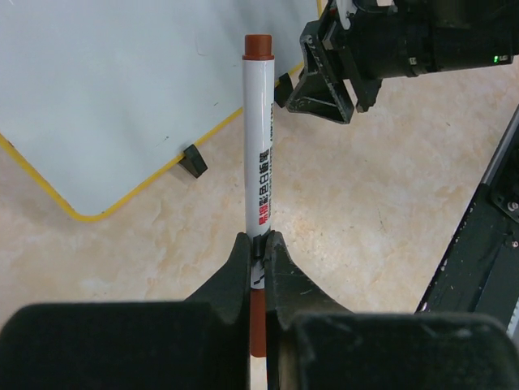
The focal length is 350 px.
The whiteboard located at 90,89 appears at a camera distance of 28.2 cm.
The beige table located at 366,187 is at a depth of 44.4 cm.
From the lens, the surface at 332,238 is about 41.4 cm away.
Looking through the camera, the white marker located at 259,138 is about 12.3 cm away.
